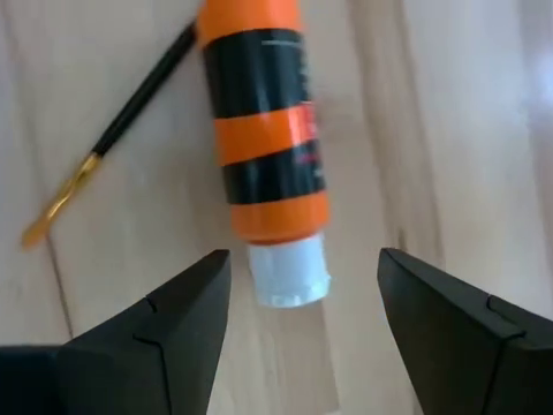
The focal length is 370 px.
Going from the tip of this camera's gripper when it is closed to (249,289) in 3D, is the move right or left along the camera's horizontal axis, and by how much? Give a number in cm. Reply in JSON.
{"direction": "left", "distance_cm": 2.2}

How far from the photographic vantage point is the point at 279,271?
126 millimetres

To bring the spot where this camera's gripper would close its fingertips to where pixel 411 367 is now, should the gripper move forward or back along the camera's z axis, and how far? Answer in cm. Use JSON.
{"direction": "back", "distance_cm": 2.1}

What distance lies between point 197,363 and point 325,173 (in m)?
0.097

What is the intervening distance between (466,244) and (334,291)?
6.6 cm

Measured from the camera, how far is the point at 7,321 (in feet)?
0.440

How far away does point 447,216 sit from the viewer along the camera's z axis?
168 mm

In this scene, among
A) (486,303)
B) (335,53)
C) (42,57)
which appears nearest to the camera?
(486,303)

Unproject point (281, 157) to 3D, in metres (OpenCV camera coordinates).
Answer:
(0.002, -0.015, 0.115)

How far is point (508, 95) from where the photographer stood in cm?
16.8

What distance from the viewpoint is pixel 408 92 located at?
0.158 metres

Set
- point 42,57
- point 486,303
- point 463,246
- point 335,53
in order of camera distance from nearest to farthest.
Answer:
point 486,303, point 42,57, point 335,53, point 463,246

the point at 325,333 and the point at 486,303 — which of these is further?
the point at 325,333

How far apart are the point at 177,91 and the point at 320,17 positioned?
0.063 m

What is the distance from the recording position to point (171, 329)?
64mm

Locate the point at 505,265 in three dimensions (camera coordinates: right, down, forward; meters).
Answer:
(0.109, 0.028, 0.177)

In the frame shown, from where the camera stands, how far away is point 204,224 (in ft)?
0.480

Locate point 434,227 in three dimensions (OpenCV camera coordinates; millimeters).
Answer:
(71, 9, 167)

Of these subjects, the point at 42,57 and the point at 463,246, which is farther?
the point at 463,246

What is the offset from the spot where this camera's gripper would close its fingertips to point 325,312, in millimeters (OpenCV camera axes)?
(9, 27, 51)

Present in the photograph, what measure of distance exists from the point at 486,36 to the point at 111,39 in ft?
0.508

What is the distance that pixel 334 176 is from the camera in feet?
0.511

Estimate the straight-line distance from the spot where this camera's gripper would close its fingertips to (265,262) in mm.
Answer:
24

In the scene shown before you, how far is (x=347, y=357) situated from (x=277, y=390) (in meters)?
0.033

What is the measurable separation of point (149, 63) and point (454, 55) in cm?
12.6

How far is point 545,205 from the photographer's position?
0.585 feet

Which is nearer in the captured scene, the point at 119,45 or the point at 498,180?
the point at 119,45
